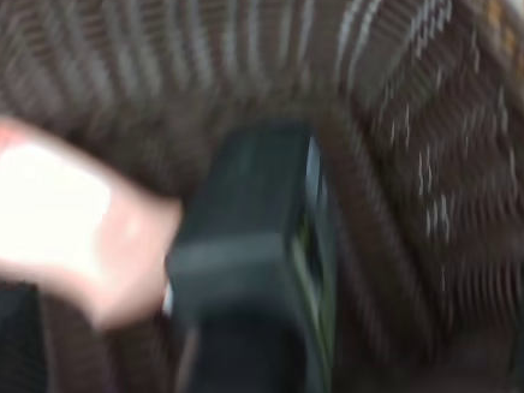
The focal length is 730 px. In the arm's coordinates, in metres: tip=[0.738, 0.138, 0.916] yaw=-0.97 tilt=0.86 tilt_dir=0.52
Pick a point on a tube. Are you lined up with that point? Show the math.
Tube: at (41, 227)
Spot straight below the gripper: (249, 360)
Offset right in the image ≈ -0.075 m
Offset up in the image ≈ 0.062 m
Image right, in the arm's axes = (cos(yaw), sin(yaw)) = (cos(-0.97), sin(-0.97)) = (0.565, -0.825)
Image up, in the arm's axes = (-sin(yaw), cos(yaw)) = (0.825, 0.565)
Move = offset right × image right + offset up × image up = -0.075 × (0.565, -0.825) + 0.062 × (0.825, 0.565) = (0.009, 0.097) m
New position = tip + move = (0.738, 0.138) + (0.009, 0.097) = (0.747, 0.235) m
Distance to move = √(0.009² + 0.097²) = 0.097 m
Lined up (within 0.02 m)? 0.097 ≥ 0.02, so no
